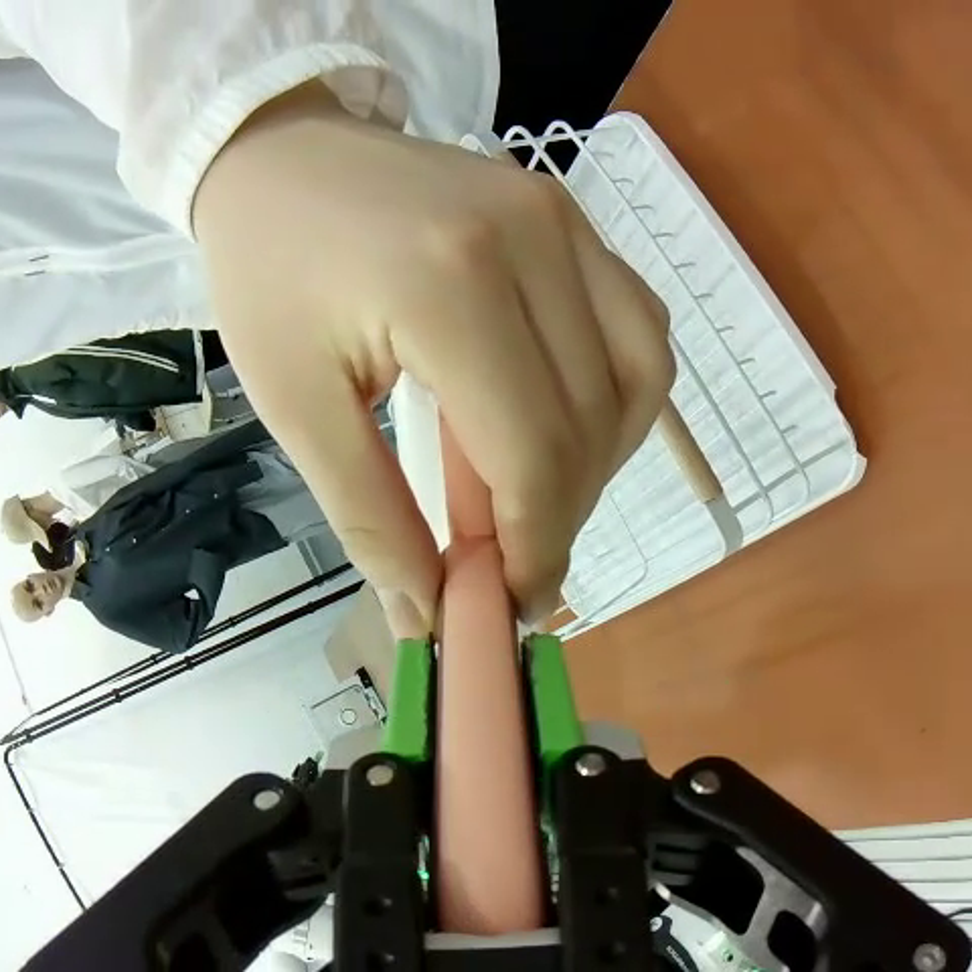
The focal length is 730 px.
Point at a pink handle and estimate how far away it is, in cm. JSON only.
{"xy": [478, 770], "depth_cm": 11.4}
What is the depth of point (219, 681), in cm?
327.2
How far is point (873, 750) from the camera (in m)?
0.507
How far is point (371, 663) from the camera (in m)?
2.439
